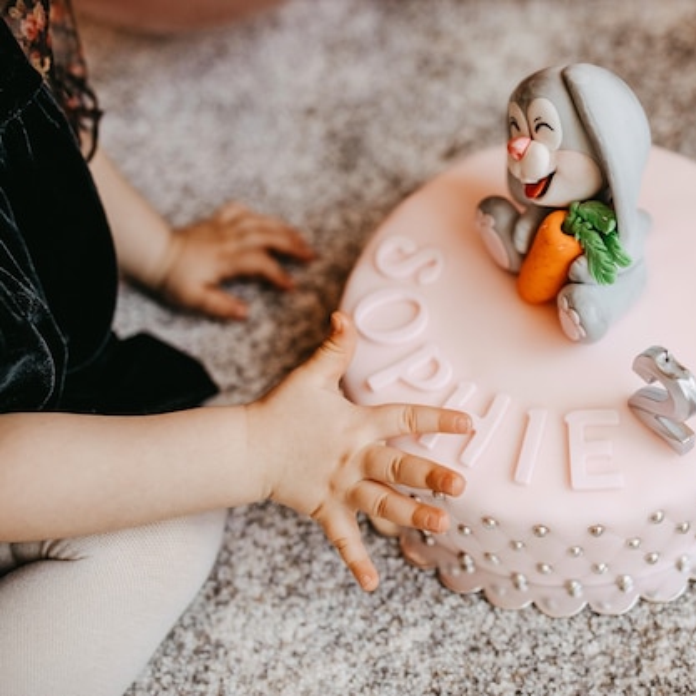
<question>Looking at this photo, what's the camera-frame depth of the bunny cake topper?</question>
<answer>It's about 619 mm away.</answer>
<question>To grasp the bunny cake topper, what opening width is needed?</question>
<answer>I'd estimate 63 mm.</answer>
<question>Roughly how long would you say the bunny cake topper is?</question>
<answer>Maybe 109 mm.</answer>
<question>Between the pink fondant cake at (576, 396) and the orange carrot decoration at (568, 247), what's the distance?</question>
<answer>Looks like 62 mm.</answer>
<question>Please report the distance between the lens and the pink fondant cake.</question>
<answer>I'd estimate 633 mm.</answer>
